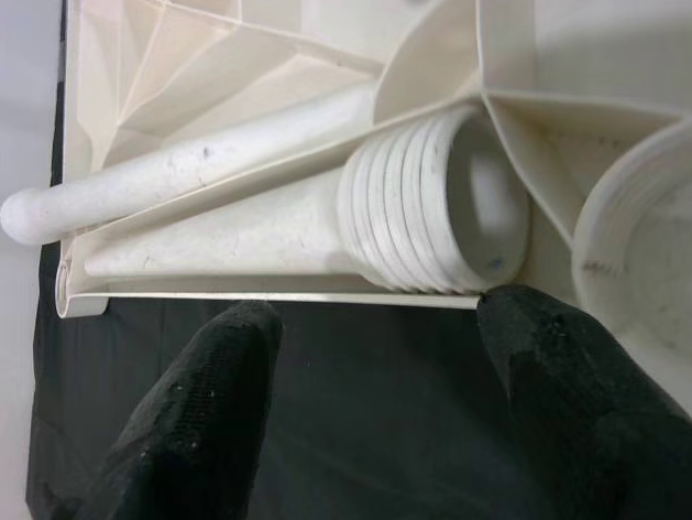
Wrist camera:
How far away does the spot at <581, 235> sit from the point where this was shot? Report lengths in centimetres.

9.0 centimetres

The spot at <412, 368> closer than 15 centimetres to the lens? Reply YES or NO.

NO

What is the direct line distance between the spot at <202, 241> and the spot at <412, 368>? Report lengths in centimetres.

11.0 centimetres

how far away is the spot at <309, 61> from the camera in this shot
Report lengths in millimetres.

215 millimetres

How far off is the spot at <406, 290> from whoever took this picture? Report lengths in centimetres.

13.4 centimetres

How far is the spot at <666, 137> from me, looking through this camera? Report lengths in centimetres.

8.2 centimetres

